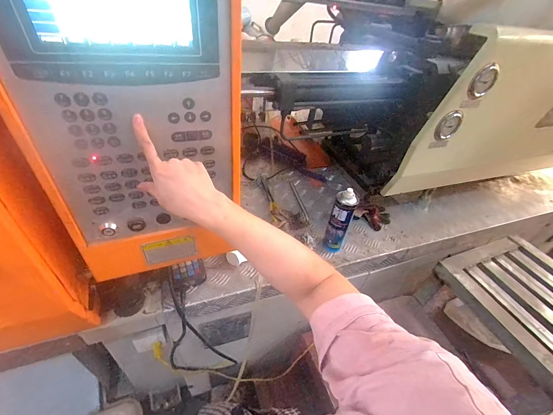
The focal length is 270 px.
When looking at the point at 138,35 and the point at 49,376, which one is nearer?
the point at 138,35

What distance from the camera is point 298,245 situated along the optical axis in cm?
41.7

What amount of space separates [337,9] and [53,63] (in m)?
1.177

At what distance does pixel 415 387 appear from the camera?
214mm

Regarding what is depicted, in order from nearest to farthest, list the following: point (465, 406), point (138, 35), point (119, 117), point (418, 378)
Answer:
point (465, 406)
point (418, 378)
point (138, 35)
point (119, 117)

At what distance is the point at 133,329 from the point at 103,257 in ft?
0.945

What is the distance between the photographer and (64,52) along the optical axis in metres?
0.304

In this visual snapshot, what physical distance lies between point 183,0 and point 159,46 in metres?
0.060

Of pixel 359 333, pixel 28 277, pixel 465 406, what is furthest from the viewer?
pixel 28 277

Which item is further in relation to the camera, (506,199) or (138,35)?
(506,199)

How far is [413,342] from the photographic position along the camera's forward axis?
0.255m

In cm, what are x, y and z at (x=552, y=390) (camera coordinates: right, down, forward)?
(63.5, 42.2, 61.8)

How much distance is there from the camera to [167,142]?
40.8 cm

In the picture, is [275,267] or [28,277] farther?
[28,277]

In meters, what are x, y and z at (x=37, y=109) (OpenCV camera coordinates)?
(-0.288, -0.118, 0.325)

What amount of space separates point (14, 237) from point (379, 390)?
19.36 inches

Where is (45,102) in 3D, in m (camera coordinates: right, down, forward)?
(-0.278, -0.127, 0.323)

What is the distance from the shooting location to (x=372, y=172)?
41.17 inches

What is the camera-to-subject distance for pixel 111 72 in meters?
0.329

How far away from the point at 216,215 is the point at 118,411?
1059mm

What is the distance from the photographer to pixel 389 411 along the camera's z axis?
0.706ft

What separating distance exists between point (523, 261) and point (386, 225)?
1.381 ft

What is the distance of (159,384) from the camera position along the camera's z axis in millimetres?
1170
